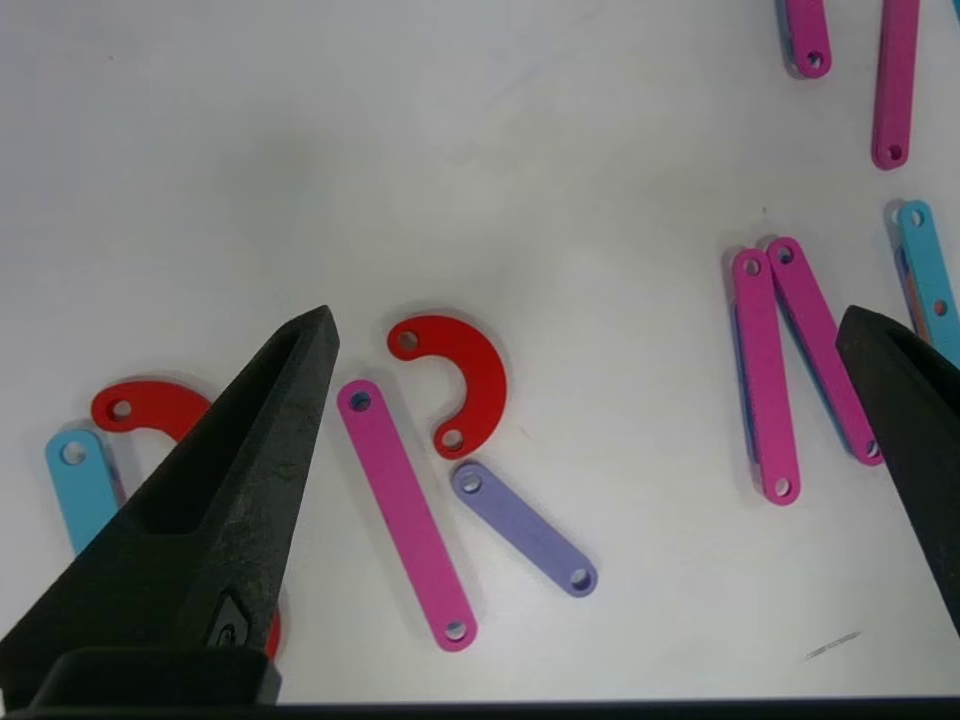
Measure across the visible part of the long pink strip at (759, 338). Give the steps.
True size ≈ 13.0 cm
Edges: (747, 249), (782, 504)
Size in pixels = √((782 - 747)² + (504 - 249)²) = 257 px
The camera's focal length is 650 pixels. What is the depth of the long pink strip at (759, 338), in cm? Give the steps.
Distance = focal length · true size / size in pixels = 650 · 13.0 / 257 = 32.9 cm
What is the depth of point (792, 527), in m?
0.34
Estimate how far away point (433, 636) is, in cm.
29.9
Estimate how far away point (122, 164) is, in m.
0.28
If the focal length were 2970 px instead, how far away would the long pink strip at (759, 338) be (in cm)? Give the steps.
Distance = focal length · true size / size in pixels = 2970 · 13.0 / 257 = 150.2 cm
